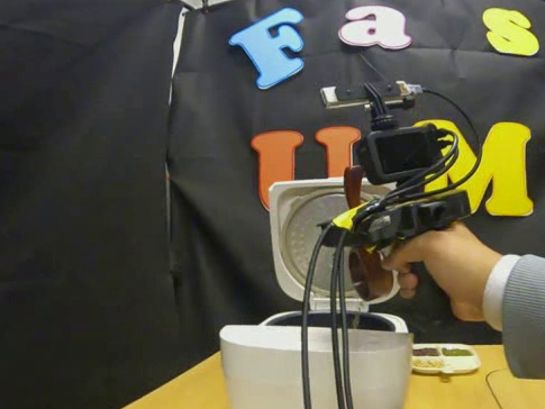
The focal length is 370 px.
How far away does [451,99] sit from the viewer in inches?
35.22

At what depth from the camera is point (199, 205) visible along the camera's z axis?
1065mm

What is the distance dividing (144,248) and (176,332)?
0.314m

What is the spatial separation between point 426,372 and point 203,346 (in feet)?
2.328

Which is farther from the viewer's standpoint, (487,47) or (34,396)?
(487,47)

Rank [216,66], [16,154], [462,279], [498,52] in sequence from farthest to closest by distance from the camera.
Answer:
[216,66]
[498,52]
[16,154]
[462,279]

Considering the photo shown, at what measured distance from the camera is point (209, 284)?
1.035 meters

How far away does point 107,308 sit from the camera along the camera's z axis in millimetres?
852

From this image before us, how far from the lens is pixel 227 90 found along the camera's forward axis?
1096 millimetres

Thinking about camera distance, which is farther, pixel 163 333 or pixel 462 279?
pixel 163 333

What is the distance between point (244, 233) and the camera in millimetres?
1023

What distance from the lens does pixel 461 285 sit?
0.245 meters

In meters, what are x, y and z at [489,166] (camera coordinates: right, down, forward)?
(0.575, -0.141, 0.843)

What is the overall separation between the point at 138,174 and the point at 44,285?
1.462 feet

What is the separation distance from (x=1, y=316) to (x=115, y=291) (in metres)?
0.336

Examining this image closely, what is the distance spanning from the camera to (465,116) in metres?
0.872

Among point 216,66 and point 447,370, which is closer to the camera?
point 447,370

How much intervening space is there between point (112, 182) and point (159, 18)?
709 millimetres

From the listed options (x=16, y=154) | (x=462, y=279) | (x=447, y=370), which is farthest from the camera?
(x=16, y=154)

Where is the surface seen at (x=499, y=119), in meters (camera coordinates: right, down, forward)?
(0.619, -0.304, 0.844)

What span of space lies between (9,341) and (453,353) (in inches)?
39.40

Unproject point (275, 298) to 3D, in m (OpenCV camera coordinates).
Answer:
(0.008, 0.298, 0.979)

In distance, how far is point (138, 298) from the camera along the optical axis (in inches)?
36.98
